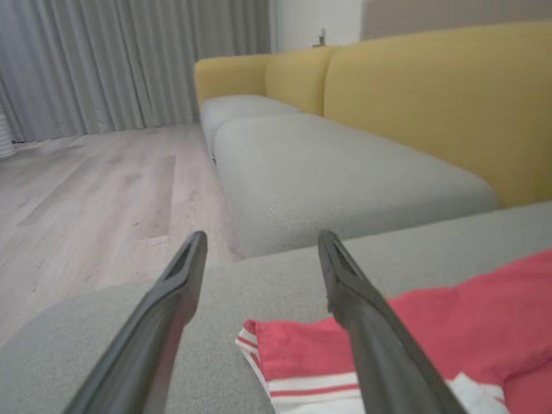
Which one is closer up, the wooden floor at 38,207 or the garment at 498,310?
garment

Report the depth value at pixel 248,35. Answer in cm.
322.3

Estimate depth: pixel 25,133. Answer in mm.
2838

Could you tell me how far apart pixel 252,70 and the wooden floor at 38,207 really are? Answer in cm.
194.9

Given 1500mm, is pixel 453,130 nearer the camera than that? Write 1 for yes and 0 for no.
1

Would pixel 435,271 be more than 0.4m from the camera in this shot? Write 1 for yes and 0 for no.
0

